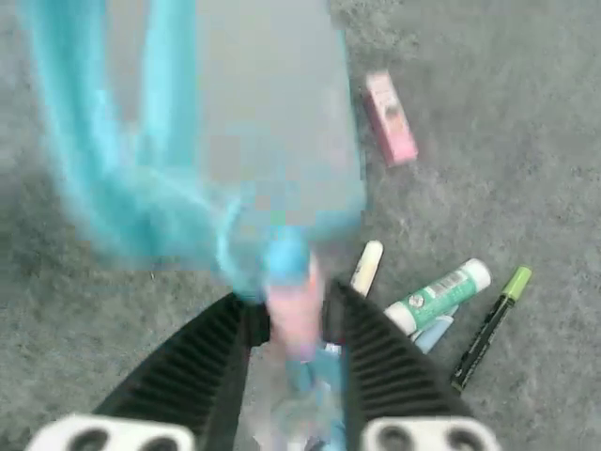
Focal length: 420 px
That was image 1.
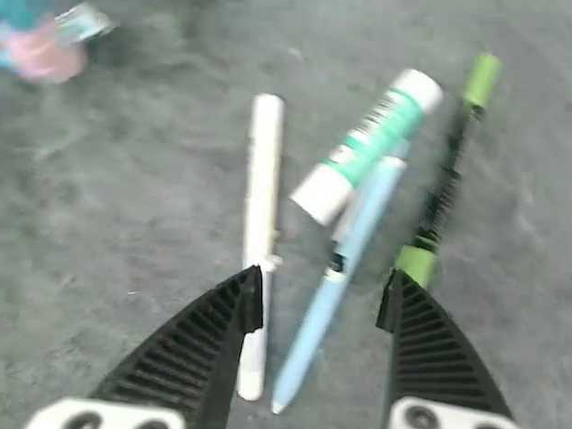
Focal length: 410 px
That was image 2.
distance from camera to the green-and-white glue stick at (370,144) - 7 inches
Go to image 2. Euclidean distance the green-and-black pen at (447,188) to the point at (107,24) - 7 inches
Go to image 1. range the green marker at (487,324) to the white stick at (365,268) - 4 inches
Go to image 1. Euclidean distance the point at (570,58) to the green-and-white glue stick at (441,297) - 9 inches
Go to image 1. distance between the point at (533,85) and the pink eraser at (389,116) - 5 inches
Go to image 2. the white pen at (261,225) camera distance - 7 inches
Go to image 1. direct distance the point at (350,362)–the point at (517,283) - 9 inches
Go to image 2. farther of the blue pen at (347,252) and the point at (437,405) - The blue pen at (347,252)
